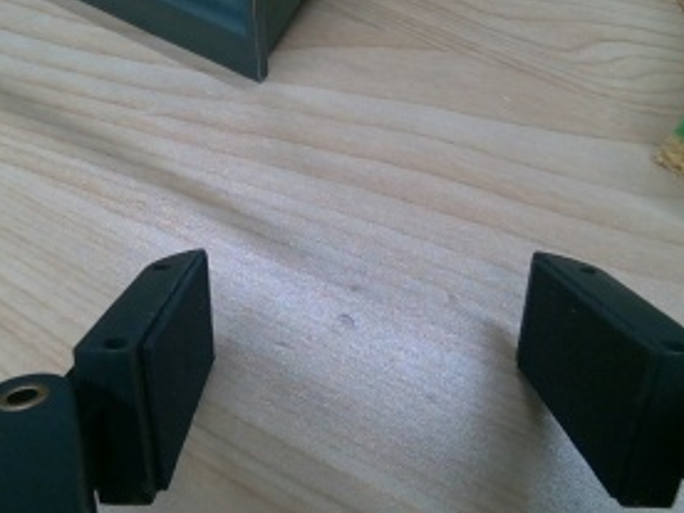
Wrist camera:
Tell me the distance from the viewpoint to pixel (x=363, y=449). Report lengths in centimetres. Its depth is about 9.8cm.
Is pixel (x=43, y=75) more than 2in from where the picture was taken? yes
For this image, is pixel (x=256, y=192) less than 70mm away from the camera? no
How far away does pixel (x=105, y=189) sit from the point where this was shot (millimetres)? Estimated at 124mm.
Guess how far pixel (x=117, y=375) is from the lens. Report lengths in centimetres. Looks like 6.4cm.
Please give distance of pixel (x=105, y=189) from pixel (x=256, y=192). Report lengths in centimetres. Close to 3.5cm.
